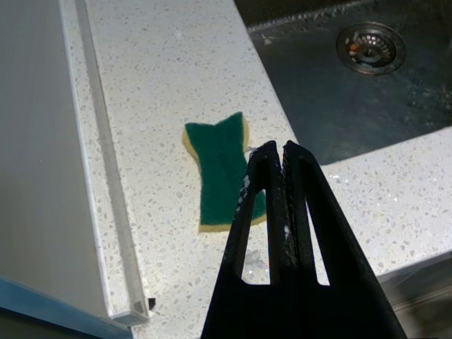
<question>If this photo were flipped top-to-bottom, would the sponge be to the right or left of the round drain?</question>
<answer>left</answer>
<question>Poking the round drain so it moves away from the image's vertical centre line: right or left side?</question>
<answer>left</answer>
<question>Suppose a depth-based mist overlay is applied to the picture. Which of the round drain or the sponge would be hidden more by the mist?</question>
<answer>the round drain</answer>
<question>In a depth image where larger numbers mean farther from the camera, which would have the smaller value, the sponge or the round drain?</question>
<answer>the sponge</answer>
